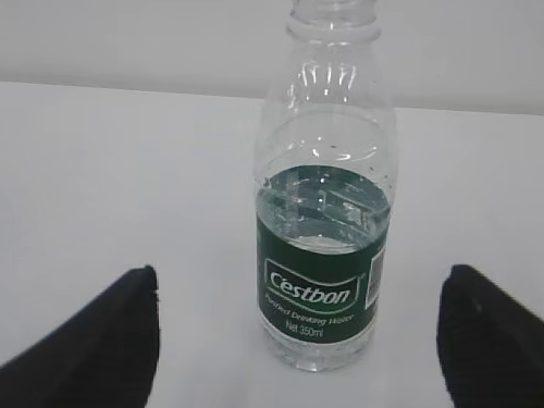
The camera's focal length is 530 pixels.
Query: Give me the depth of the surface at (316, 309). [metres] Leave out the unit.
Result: 0.226
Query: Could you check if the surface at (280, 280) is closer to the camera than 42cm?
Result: Yep.
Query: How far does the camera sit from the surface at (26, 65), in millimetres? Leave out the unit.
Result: 527
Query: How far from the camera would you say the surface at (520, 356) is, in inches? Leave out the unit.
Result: 3.2
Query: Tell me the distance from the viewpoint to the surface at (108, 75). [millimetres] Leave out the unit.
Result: 521
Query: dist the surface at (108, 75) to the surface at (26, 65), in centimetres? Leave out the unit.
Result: 8.0
